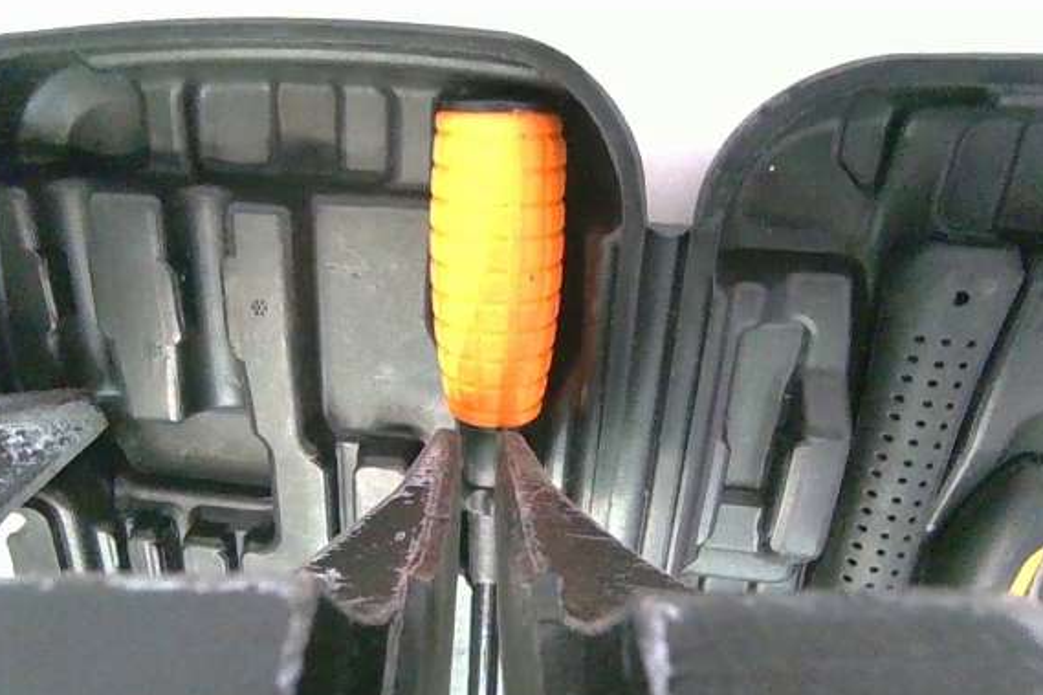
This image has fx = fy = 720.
the fat knurled orange handle longest dimension: 61 millimetres
estimated width of the fat knurled orange handle: 25 millimetres
